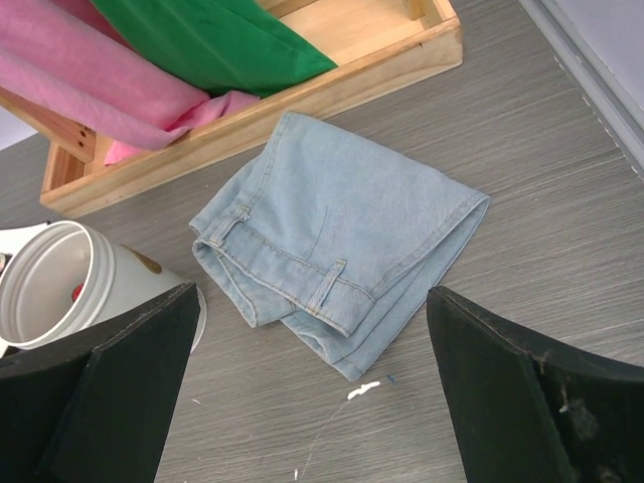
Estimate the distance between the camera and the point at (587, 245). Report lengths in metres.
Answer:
0.329 m
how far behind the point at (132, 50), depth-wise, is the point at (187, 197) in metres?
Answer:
0.086 m
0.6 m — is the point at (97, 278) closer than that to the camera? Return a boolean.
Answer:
True
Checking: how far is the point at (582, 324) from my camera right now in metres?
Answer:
0.308 m
